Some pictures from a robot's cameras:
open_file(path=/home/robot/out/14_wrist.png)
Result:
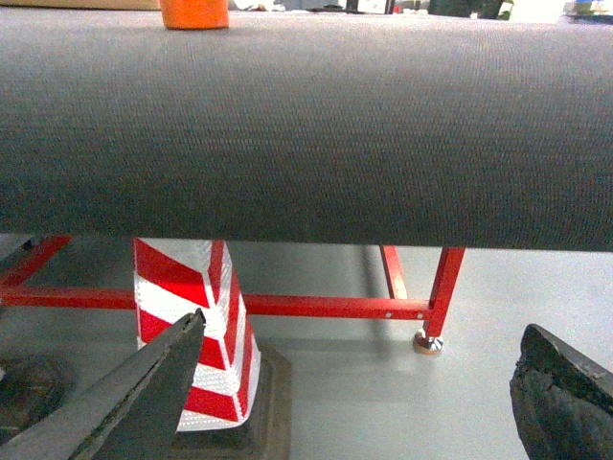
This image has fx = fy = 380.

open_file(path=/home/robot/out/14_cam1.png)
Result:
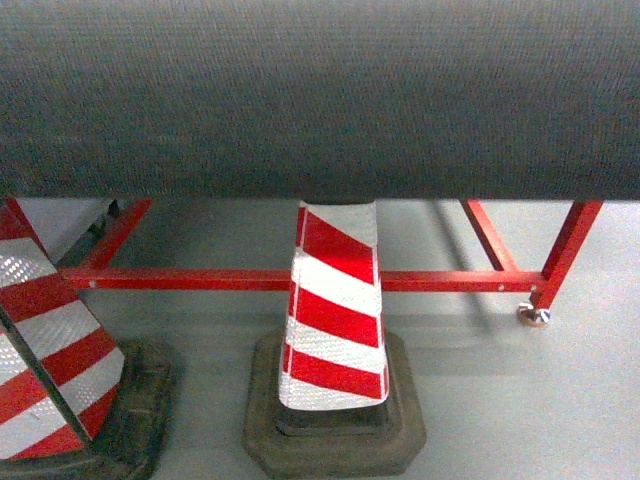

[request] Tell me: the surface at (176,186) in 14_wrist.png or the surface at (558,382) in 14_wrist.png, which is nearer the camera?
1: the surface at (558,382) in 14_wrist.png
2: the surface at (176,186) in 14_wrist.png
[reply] 1
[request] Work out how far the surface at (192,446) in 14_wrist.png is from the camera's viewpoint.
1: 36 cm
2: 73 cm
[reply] 2
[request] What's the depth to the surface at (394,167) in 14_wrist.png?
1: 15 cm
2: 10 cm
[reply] 1
